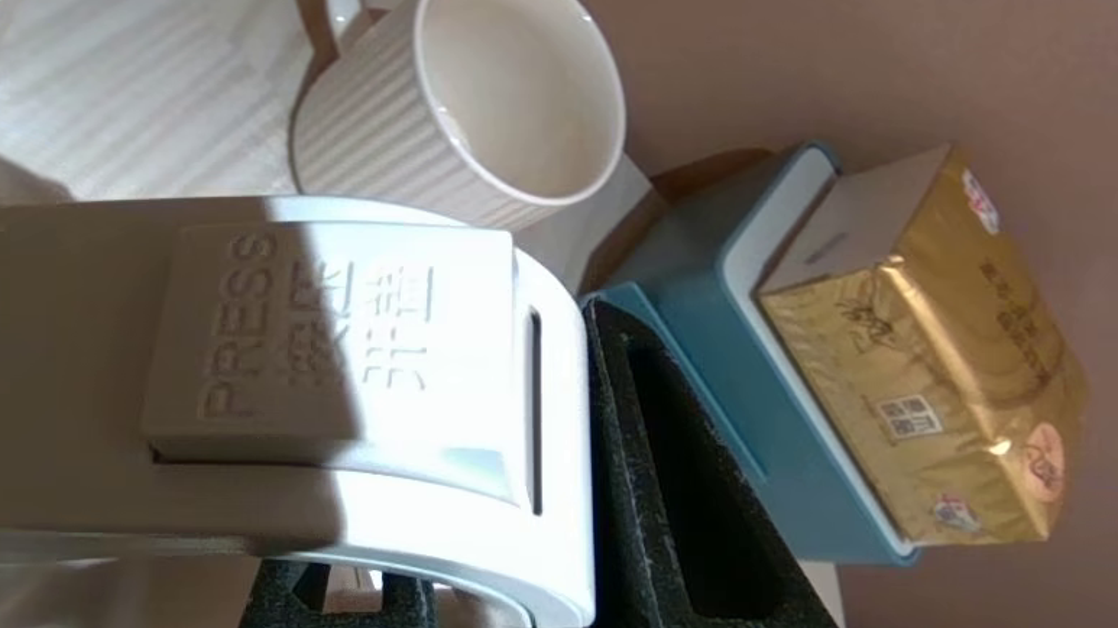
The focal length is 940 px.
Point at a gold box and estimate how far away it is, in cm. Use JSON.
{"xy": [906, 310], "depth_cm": 34.1}
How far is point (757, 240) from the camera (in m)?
0.387
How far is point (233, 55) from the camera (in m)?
0.369
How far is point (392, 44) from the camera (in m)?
0.308
